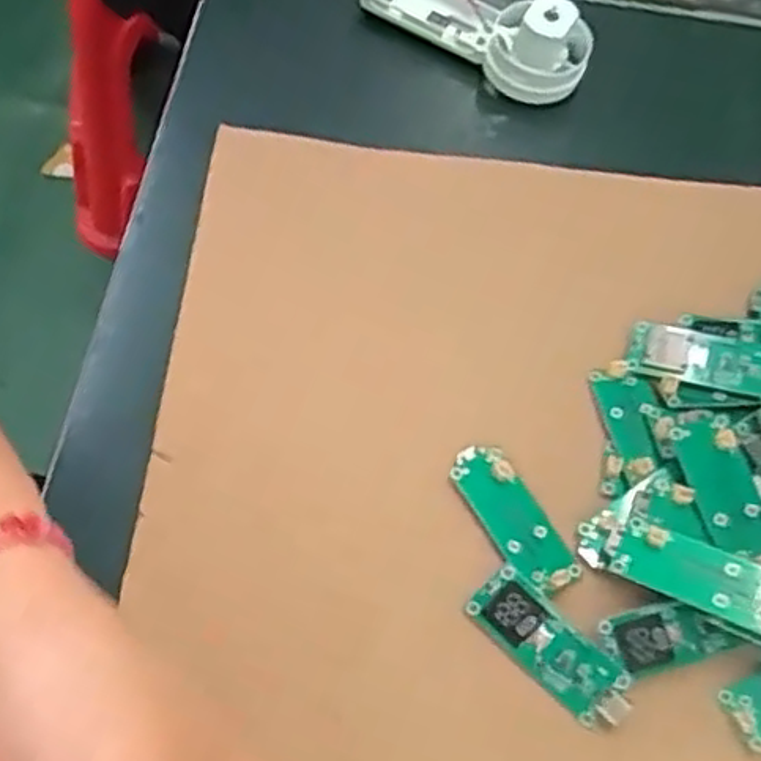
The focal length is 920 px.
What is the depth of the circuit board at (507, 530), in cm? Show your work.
Edges: (463, 449), (560, 590)
Physical size: about 5.3 cm
Size in the image = sqrt((560 - 463)^2 + (590 - 449)^2) = 171 px
Depth = focal length * physical size / size in the image = 920 * 5.3 / 171 = 28.5 cm
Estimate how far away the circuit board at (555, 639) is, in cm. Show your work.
Edges: (479, 588), (621, 717)
Physical size: about 5.5 cm
Size in the image = sqrt((621 - 479)^2 + (717 - 588)^2) = 192 px
Depth = focal length * physical size / size in the image = 920 * 5.5 / 192 = 26.4 cm
